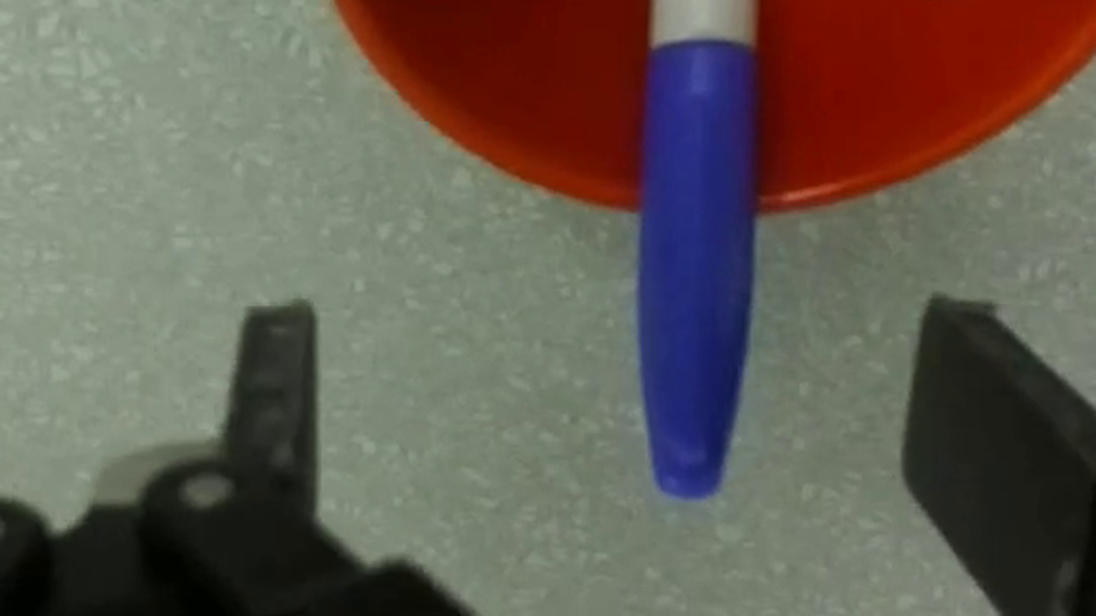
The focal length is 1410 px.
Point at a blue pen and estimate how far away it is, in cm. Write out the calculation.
Location: (700, 66)
Opposite edges: (653, 0), (753, 3)
Size in the image = sqrt((753 - 653)**2 + (3 - 0)**2) = 100 px
Real size ~ 1.1 cm
Distance from the camera = focal length * real size / size in the image = 1410 * 1.1 / 100 = 15.5 cm
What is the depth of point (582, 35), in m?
0.188
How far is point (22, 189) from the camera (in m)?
0.303
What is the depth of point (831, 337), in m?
0.300
